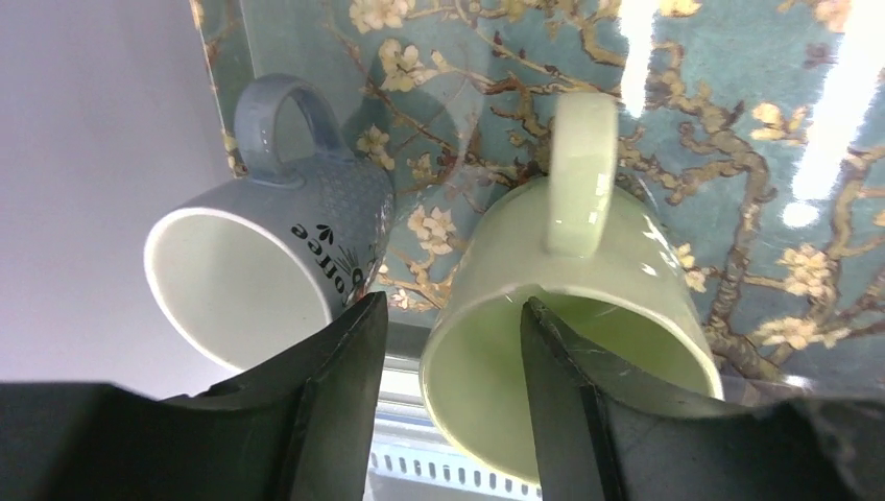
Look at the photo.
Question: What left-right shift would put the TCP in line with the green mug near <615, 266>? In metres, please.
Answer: 0.044 metres right.

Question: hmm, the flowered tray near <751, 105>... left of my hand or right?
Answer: Right.

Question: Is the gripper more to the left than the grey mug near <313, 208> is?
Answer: No.

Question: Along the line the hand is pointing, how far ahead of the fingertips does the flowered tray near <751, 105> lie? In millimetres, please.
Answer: About 60 millimetres.

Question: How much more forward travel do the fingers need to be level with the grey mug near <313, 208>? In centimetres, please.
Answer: About 2.1 centimetres.

